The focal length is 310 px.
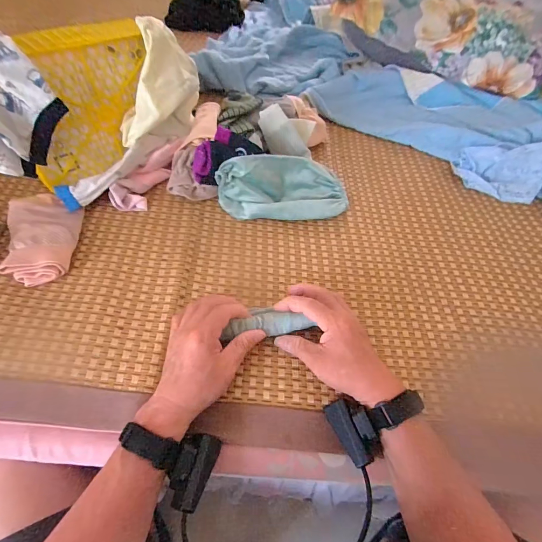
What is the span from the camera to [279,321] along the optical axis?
0.42 metres

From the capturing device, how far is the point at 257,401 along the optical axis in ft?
1.28

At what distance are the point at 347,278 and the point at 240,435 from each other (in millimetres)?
275

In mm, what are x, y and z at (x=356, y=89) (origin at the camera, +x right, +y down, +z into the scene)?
(222, -474, 819)

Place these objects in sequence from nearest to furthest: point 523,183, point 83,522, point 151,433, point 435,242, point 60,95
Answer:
point 83,522, point 151,433, point 60,95, point 435,242, point 523,183

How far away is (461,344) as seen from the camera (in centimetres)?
44.7

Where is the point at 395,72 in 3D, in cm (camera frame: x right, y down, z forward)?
(32.2, -51.2, 81.2)

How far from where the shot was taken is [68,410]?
1.258 ft

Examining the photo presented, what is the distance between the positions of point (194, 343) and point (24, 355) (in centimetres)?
24.0

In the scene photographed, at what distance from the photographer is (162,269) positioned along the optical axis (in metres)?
0.49

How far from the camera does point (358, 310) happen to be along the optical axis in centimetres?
47.3

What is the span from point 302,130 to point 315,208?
0.18m

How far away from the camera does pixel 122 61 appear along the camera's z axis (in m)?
0.49

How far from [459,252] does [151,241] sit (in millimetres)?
528

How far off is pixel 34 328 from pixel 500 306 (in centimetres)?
68.0

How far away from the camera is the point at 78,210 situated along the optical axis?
1.773 ft

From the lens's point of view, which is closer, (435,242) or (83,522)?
(83,522)

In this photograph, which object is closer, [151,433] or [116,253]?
[151,433]

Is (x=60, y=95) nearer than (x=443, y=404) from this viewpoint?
No

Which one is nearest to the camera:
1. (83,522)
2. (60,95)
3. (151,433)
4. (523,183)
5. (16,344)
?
(83,522)

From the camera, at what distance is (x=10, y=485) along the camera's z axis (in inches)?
14.17

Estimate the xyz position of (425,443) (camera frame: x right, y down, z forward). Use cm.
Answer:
(16.1, 17.9, 32.6)

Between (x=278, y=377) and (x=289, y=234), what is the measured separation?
249 millimetres
